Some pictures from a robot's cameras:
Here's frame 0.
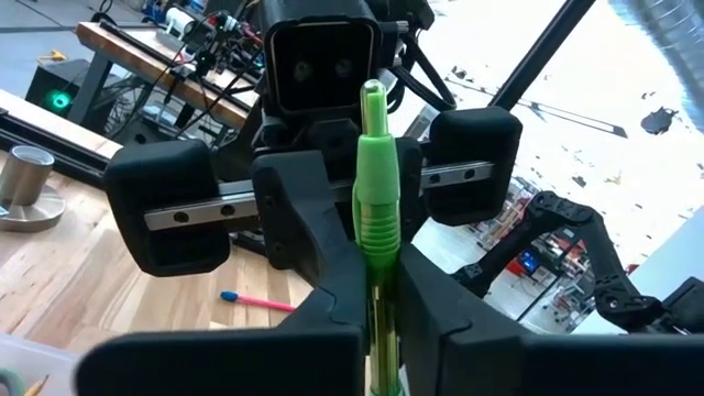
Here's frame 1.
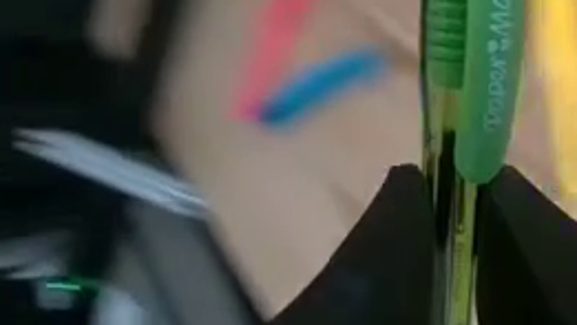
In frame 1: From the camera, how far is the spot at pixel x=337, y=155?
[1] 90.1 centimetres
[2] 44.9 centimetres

2

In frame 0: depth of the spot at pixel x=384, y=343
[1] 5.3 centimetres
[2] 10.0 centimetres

2

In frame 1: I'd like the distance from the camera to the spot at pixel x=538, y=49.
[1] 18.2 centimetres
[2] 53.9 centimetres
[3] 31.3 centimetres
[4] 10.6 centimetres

3

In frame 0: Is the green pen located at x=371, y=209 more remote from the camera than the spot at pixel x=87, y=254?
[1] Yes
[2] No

2

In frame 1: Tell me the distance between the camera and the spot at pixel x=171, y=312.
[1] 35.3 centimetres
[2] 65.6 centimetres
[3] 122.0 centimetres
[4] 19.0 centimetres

2

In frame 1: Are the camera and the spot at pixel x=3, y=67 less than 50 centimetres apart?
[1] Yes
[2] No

2

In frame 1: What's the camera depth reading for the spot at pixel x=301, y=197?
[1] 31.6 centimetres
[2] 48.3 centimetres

2

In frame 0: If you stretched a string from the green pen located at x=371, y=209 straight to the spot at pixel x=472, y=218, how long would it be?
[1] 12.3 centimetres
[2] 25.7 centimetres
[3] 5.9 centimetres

1

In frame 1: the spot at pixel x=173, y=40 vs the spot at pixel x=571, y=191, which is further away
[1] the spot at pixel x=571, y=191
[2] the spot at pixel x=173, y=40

2

